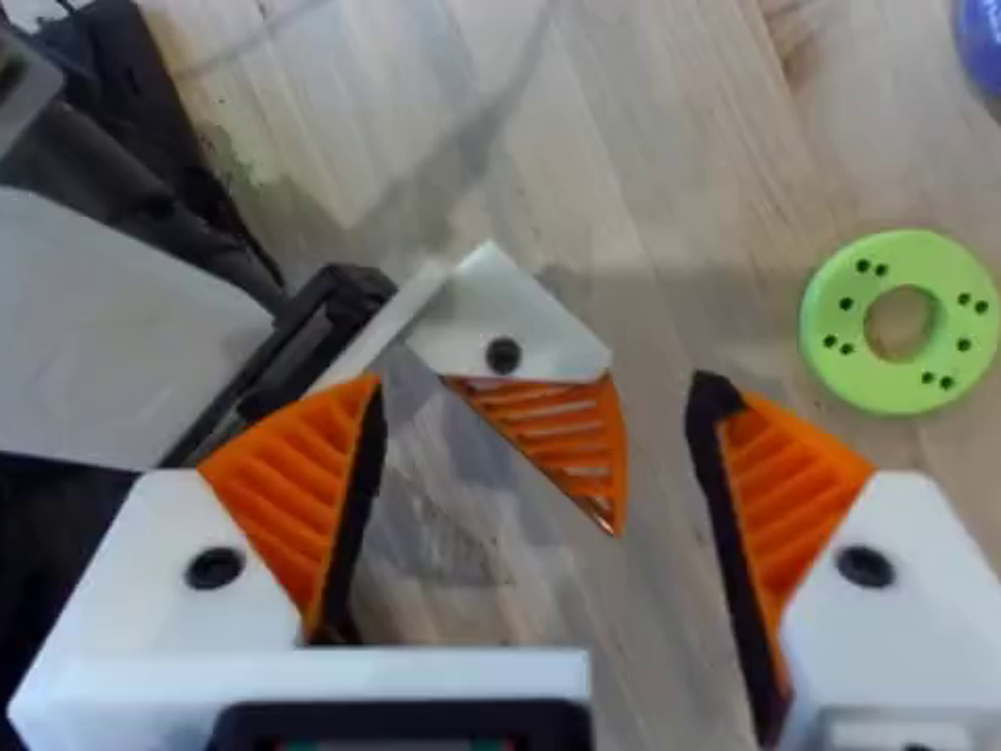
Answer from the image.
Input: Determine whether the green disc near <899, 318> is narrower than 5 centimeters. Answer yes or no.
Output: No
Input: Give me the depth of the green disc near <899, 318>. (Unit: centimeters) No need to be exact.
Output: The depth is 37 centimeters.
